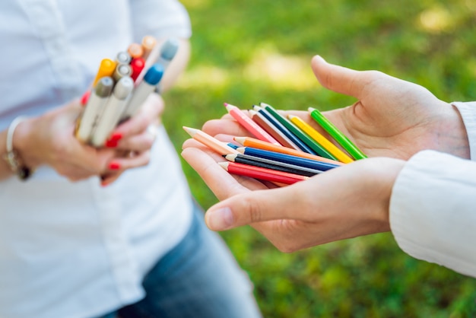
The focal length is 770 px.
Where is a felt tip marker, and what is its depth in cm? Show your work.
Pixel: (112, 110)
Edge pixels: (95, 146), (129, 77)
Size in the image = sqrt((129 - 95)**2 + (146 - 77)**2) = 77 px
Physical size ~ 6.5 cm
Distance = focal length * physical size / size in the image = 770 * 6.5 / 77 = 65.0 cm
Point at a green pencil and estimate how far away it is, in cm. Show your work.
Pixel: (298, 132)
Edge pixels: (261, 103), (336, 159)
Size in the image = sqrt((336 - 261)**2 + (159 - 103)**2) = 94 px
Physical size ~ 8.5 cm
Distance = focal length * physical size / size in the image = 770 * 8.5 / 94 = 69.6 cm
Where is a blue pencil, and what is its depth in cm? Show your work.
Pixel: (287, 158)
Edge pixels: (236, 149), (339, 166)
Size in the image = sqrt((339 - 236)**2 + (166 - 149)**2) = 104 px
Physical size ~ 8.8 cm
Distance = focal length * physical size / size in the image = 770 * 8.8 / 104 = 65.2 cm
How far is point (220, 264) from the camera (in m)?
0.794
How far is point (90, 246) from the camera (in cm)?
73.2
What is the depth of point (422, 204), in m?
0.551
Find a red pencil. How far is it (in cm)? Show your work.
Pixel: (261, 173)
Edge pixels: (218, 163), (308, 178)
Size in the image = sqrt((308 - 218)**2 + (178 - 163)**2) = 91 px
Physical size ~ 7.5 cm
Distance = focal length * physical size / size in the image = 770 * 7.5 / 91 = 63.5 cm
